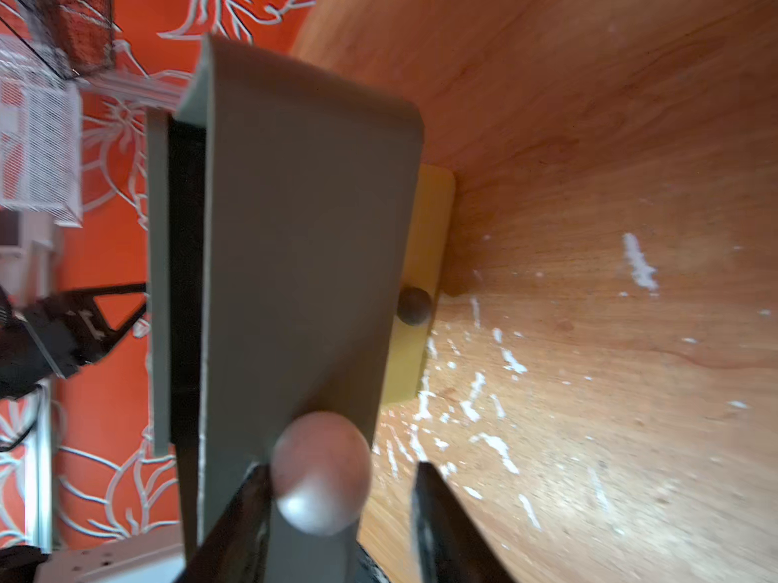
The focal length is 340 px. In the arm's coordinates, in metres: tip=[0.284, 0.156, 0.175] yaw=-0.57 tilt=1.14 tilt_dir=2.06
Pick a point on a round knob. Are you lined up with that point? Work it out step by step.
Round knob: pixel (321, 487)
Going straight down, the gripper lands at: (632, 401)
Offset right in the image ≈ 0.008 m (measured parallel to the ground, though from here the point appears left of the landing spot)
Offset up in the image ≈ 0.006 m (measured parallel to the ground, though from here the point appears below the landing spot)
Image right, in the arm's axes = (cos(yaw), sin(yaw)) = (cos(-0.57), sin(-0.57)) = (0.842, -0.540)
Image up, in the arm's axes = (-sin(yaw), cos(yaw)) = (0.540, 0.842)
Move = offset right · image right + offset up · image up = 0.008 · (0.842, -0.540) + 0.006 · (0.540, 0.842) = (0.010, 0.001) m
Target = tip + move = (0.284, 0.156) + (0.010, 0.001) = (0.294, 0.157) m
Length of the move = √(0.010² + 0.001²) = 0.010 m
Lined up (within 0.02 m)? 0.010 < 0.02, so yes
